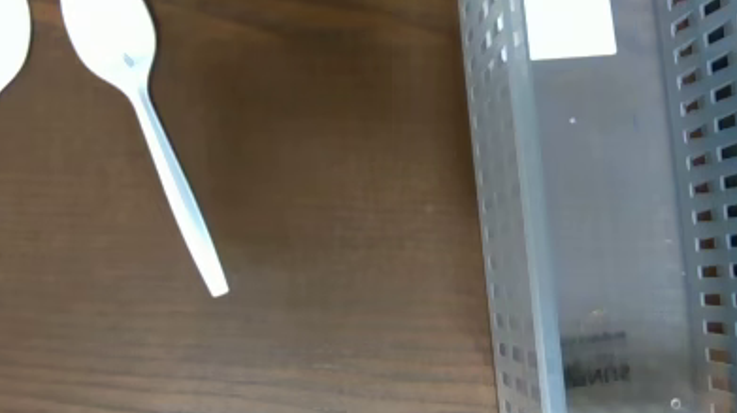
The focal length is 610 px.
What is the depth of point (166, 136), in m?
0.291
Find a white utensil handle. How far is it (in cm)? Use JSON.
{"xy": [183, 204], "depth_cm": 29.1}
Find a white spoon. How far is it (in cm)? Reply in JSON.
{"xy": [108, 17], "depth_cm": 28.9}
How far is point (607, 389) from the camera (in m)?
0.305
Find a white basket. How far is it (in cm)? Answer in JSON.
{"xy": [685, 287], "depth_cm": 31.0}
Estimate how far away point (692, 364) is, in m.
0.308
